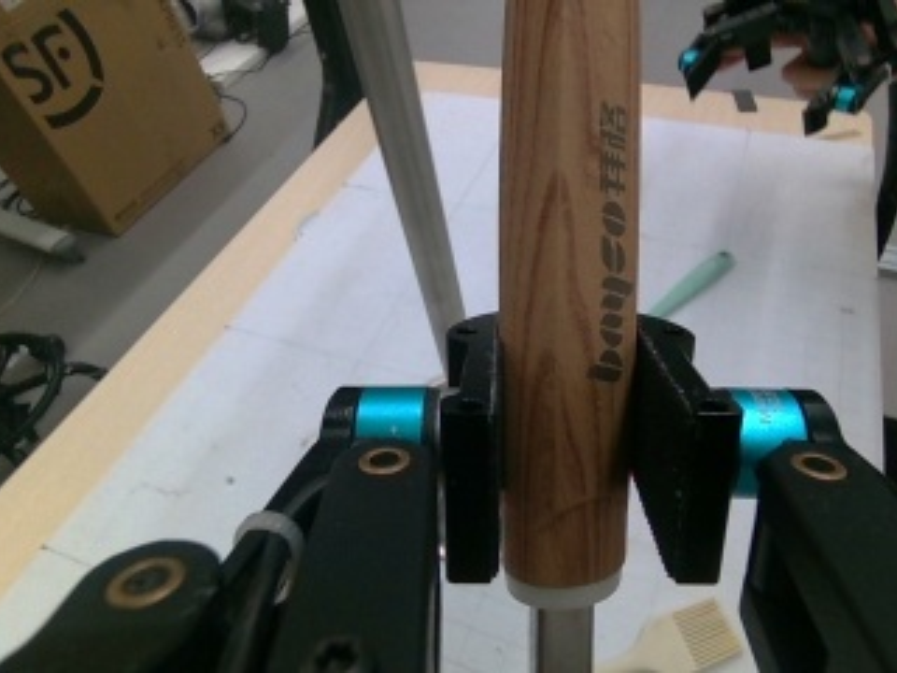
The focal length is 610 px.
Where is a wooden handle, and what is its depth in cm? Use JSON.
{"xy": [573, 54], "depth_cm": 8.4}
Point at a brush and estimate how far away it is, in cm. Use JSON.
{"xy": [688, 640], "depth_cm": 32.5}
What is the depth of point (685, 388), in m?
0.079
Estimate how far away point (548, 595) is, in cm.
9.5
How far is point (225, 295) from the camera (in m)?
0.545
